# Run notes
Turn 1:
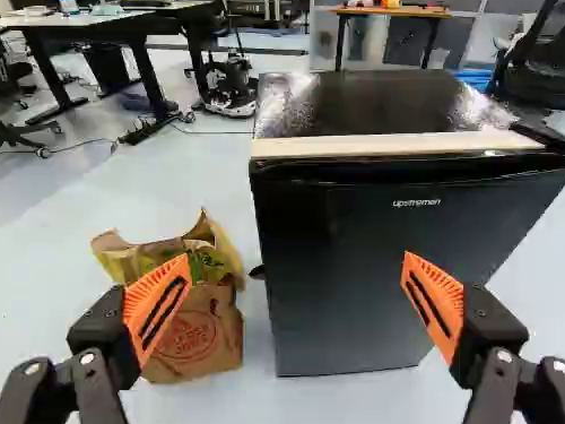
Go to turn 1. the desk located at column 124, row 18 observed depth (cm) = 135.9
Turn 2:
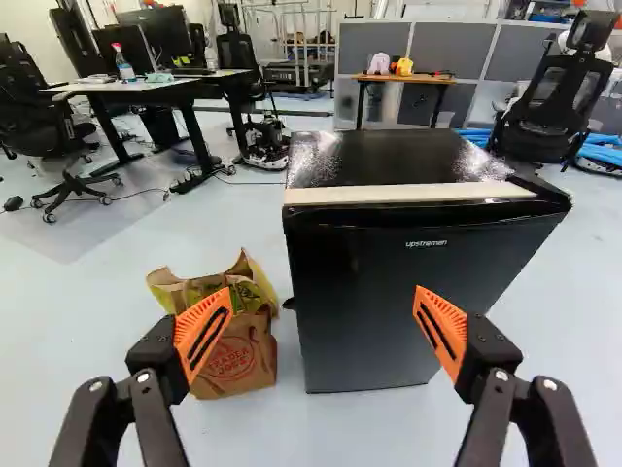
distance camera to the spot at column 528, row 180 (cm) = 40.3
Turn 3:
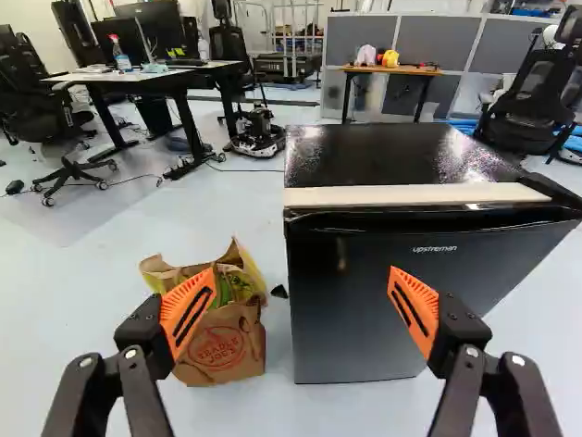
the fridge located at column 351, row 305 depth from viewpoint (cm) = 43.5
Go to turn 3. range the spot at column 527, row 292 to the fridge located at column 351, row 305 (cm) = 119.8
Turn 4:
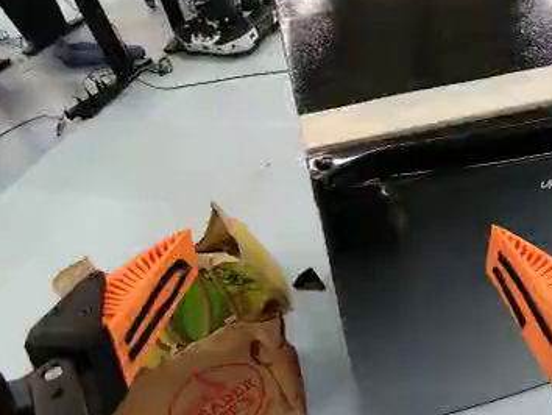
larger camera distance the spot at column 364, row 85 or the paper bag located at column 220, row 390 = paper bag located at column 220, row 390
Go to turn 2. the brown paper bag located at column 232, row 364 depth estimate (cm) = 76.9
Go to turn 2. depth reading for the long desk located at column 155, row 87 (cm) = 128.5
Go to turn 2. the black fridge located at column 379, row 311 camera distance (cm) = 51.1
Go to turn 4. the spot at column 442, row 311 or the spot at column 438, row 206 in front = spot at column 438, row 206
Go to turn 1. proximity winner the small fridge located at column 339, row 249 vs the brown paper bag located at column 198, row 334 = small fridge
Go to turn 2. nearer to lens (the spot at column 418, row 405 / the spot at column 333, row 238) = spot at column 333, row 238
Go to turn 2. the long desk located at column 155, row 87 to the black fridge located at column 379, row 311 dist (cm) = 167.2
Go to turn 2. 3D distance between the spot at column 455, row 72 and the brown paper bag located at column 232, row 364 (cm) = 329.9
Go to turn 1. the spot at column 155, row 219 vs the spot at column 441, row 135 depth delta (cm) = 100.5
